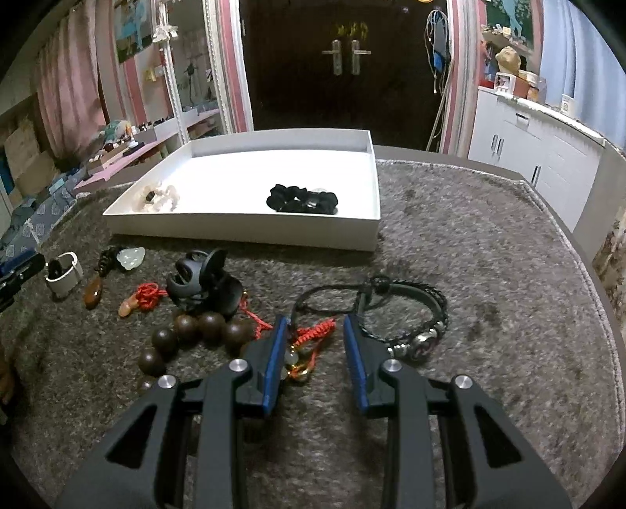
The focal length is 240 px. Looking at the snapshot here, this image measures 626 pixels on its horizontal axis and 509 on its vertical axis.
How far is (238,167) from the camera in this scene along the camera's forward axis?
13.24 inches

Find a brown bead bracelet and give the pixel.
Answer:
(192, 333)

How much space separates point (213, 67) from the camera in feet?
3.455

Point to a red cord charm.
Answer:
[313,336]

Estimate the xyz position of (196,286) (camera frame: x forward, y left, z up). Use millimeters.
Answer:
(144, 77, -19)

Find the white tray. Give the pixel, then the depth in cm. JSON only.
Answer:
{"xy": [243, 227], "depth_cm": 20.0}

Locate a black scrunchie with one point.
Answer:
(301, 199)

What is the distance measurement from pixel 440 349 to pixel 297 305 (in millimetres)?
102

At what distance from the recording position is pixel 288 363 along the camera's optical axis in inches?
5.05

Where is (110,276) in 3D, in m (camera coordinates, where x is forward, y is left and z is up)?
(0.192, 0.221, -0.021)

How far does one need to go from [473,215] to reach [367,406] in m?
0.255

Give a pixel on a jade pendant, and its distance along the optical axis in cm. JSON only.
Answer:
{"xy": [130, 258], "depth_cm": 20.1}

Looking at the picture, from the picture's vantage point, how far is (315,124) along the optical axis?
1620 mm

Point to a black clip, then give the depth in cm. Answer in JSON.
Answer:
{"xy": [204, 282], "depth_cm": 14.0}

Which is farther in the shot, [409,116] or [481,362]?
[409,116]

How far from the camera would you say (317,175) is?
298 mm

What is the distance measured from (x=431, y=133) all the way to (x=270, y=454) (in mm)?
1961

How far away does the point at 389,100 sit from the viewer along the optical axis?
1.388 m

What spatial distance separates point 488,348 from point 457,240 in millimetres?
112

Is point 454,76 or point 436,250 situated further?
point 454,76

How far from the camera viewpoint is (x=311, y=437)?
0.334 ft

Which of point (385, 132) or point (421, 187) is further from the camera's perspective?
point (385, 132)

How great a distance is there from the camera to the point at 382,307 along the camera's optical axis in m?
0.159
